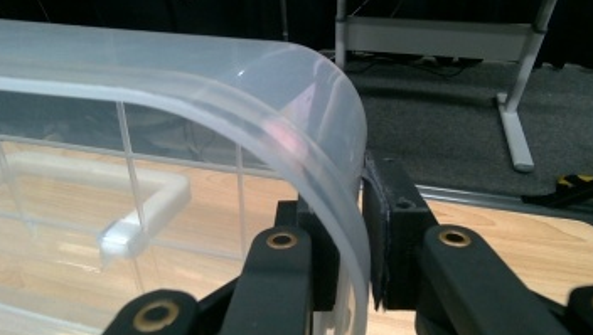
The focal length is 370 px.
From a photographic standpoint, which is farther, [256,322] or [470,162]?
[470,162]

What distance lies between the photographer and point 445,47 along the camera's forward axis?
1483mm

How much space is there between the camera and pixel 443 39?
1.458 meters

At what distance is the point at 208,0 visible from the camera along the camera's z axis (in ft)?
5.171

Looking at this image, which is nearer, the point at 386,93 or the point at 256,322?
the point at 256,322

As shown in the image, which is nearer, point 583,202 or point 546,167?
point 583,202

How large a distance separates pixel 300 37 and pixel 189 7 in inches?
26.48

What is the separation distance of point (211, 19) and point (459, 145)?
120.5cm

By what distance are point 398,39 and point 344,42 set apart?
227 millimetres

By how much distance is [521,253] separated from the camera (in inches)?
13.69

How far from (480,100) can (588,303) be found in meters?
1.831

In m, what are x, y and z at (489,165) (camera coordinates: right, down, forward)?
(0.738, -0.007, 1.355)

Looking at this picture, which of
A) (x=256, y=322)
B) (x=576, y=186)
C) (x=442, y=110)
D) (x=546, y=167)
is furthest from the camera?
(x=442, y=110)

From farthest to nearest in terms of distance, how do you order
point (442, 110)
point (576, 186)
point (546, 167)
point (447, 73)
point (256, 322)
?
point (447, 73) → point (442, 110) → point (546, 167) → point (576, 186) → point (256, 322)

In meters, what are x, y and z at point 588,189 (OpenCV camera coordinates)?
(0.915, 0.069, 1.088)

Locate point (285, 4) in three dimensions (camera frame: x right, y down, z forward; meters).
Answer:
(-0.053, -0.827, 1.825)

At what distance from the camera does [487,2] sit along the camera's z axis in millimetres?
1448

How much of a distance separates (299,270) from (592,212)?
145.3 cm

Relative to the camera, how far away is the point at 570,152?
138.4 centimetres

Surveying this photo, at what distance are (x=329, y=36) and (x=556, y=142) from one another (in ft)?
3.891

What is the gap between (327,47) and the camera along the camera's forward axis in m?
1.976

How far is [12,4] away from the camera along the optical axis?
1.139 metres

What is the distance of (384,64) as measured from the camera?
1949mm
